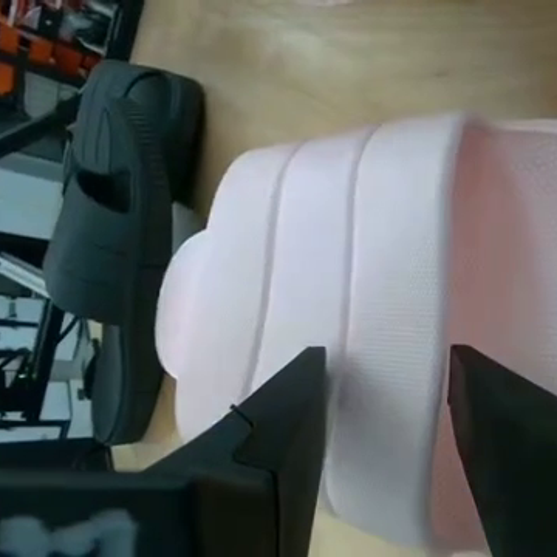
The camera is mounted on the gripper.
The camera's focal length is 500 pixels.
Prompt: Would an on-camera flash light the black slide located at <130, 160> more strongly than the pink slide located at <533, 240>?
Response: no

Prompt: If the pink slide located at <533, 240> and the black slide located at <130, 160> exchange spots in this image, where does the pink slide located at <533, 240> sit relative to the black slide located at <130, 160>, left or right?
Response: left

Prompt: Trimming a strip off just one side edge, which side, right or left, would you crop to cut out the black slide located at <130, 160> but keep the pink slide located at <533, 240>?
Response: left

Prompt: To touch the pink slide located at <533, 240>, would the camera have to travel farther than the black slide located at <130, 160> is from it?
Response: no

